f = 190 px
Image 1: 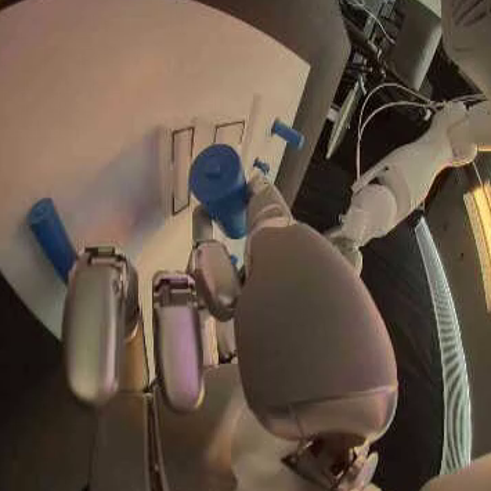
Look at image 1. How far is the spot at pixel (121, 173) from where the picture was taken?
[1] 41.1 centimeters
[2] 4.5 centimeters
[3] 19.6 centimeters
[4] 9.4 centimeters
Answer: 4
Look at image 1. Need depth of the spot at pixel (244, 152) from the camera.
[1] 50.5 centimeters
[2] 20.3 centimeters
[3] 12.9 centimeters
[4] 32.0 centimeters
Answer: 2
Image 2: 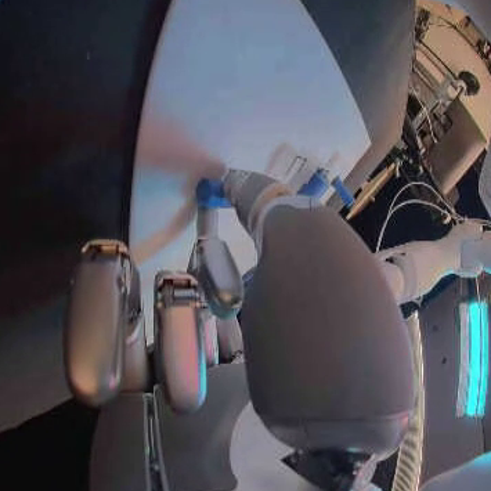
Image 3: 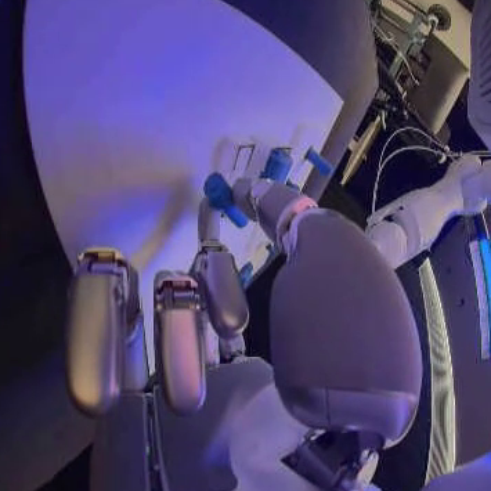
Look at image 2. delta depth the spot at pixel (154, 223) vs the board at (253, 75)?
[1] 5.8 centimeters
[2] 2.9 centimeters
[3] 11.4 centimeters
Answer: 2
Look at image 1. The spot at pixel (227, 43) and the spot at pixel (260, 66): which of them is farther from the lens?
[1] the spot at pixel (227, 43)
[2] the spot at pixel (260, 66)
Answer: 2
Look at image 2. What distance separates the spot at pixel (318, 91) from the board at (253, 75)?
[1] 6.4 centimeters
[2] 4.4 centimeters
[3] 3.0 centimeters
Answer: 1
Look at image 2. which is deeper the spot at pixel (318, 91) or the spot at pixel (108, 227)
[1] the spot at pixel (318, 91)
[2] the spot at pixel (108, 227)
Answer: 1
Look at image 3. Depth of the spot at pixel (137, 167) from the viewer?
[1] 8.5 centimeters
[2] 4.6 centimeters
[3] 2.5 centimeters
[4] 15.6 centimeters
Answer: 1
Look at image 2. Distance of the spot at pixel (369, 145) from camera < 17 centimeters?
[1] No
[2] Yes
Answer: 1
